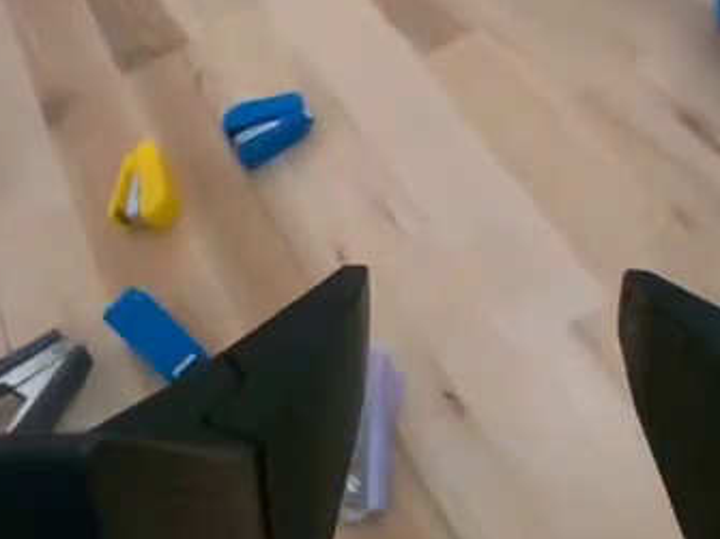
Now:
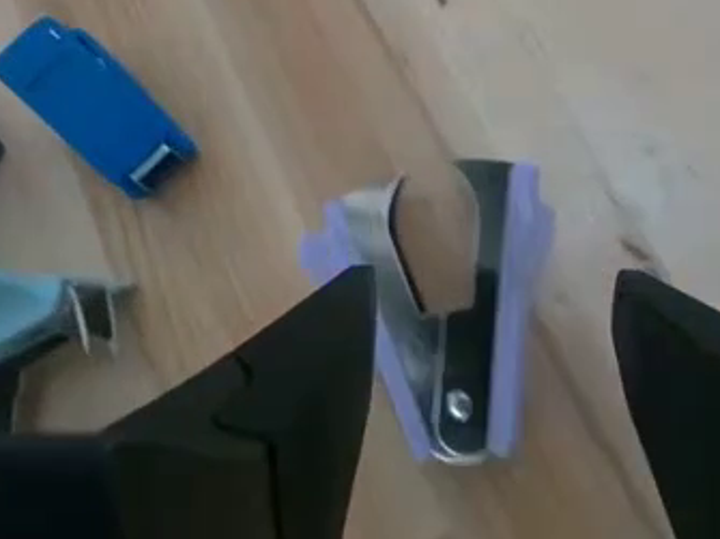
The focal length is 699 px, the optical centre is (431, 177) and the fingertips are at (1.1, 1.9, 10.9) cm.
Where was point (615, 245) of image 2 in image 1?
[438, 392]
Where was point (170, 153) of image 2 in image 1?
[195, 359]
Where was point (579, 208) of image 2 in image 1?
[419, 372]
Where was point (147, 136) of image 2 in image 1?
[182, 349]
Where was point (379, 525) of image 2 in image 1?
out of view
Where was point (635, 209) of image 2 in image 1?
[448, 371]
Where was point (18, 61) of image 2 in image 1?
[118, 313]
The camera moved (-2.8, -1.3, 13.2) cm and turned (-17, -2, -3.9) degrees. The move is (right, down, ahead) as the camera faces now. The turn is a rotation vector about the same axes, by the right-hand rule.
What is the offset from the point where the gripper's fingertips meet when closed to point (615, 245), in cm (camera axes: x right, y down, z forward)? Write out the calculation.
Match in image 1: (438, 392)
Lens distortion: small
With the camera's turn undone = (438, 392) rotated by (17, 2, 3.9) degrees = (455, 179)
Disparity in x = 455 - 615 = -160 px
Pixels from centre = 455 - 431 = 24 px
Depth = (focal length * move right - pixels from centre * move ahead) / disparity = (699 * (-2.8) - 24 * 13.2) / (-160) = (-1957.2 - 316.8) / (-160) = -2274 / (-160) = 14.2 cm
Right of the camera = (x - centre x) * depth / focal length = (615 - 431) * 14.2 / 699 = 3.7 cm
Down from the camera = (y - centre y) * depth / focal length = (245 - 177) * 14.2 / 699 = 1.4 cm
From the fingertips = (right, down, depth) - fingertips = (3.7, 1.4, 14.2) - (1.1, 1.9, 10.9) = (2.6, -0.5, 3.3) cm
If I closed now, would that point be between the fingertips? no
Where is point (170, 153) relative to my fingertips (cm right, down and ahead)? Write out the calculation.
Match in image 1: (195, 359)
Lens distortion: small
With the camera's turn undone = (195, 359) rotated by (17, 2, 3.9) degrees = (224, 132)
Disparity in x = 224 - 170 = 54 px
Pixels from centre = 224 - 431 = -207 px
Depth = (focal length * move right - pixels from centre * move ahead) / disparity = (699 * (-2.8) - (-207) * 13.2) / 54 = (-1957.2 - (-2732.4)) / 54 = 775.2 / 54 = 14.4 cm
Right of the camera = (x - centre x) * depth / focal length = (170 - 431) * 14.4 / 699 = -5.4 cm
Down from the camera = (y - centre y) * depth / focal length = (153 - 177) * 14.4 / 699 = -0.5 cm
From the fingertips = (right, down, depth) - fingertips = (-5.4, -0.5, 14.4) - (1.1, 1.9, 10.9) = (-6.5, -2.4, 3.5) cm
If I closed now, would that point be between the fingertips? no
